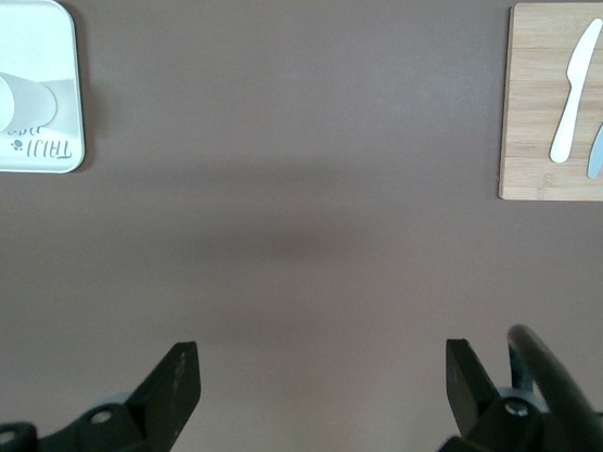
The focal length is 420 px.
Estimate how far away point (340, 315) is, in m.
0.589
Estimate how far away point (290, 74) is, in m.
0.532
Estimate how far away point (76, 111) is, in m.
0.551
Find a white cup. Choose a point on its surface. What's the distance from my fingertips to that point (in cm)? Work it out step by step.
Where the fingertips would meet: at (322, 346), depth ≈ 16.4 cm
White cup: at (27, 102), depth ≈ 50.4 cm
Ahead = object depth - fingertip depth = 50.4 - 16.4 = 34.0 cm
Right of the fingertips ≈ -38.0 cm
Down from the fingertips ≈ -17.0 cm
Distance = √(ahead² + right² + down²) = √(34.0² + (-38.0)² + (-17.0)²) = 53.7 cm
